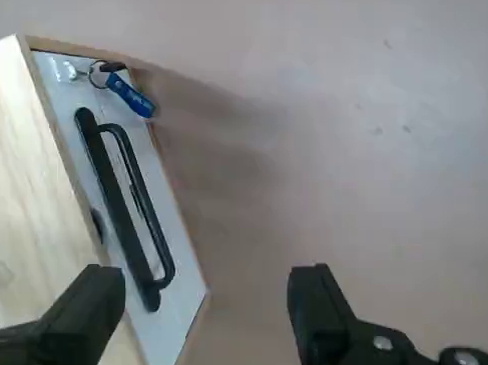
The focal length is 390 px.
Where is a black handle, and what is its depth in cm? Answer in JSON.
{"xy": [150, 287], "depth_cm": 37.4}
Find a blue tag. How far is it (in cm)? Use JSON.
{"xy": [134, 98], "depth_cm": 43.4}
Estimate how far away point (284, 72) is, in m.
0.475
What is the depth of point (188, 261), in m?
0.501
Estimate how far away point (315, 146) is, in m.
0.483
